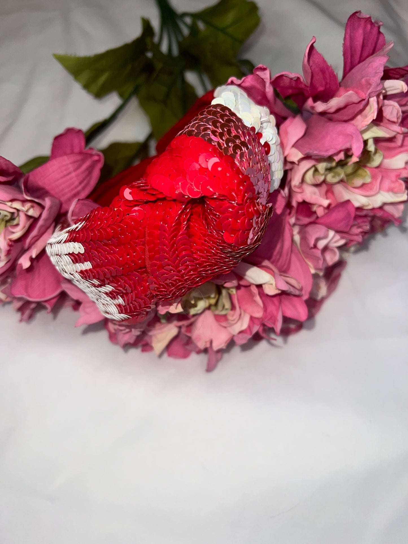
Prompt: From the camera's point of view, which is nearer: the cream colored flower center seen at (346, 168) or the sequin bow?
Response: The sequin bow.

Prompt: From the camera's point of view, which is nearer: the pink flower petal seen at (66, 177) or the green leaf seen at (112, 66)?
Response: The pink flower petal.

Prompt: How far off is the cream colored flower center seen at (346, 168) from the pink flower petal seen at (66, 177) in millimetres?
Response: 143mm.

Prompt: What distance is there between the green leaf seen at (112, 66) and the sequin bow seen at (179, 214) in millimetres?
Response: 185mm.

